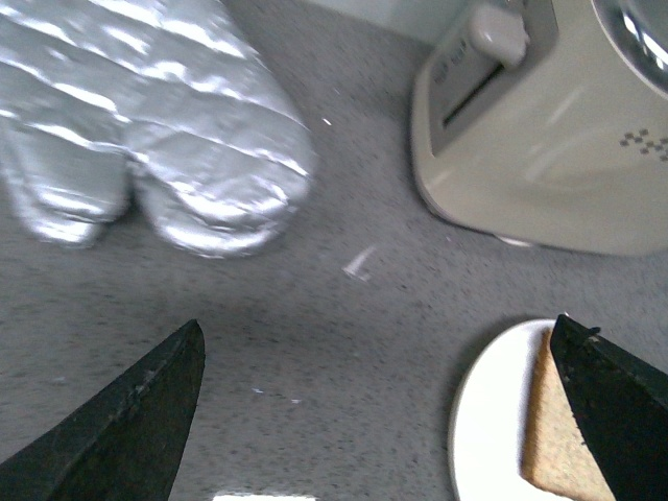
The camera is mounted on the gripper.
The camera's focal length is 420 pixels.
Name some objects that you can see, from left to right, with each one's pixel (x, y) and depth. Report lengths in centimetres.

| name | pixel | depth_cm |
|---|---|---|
| silver oven mitt | [168, 100] | 25.4 |
| white plate | [487, 424] | 28.3 |

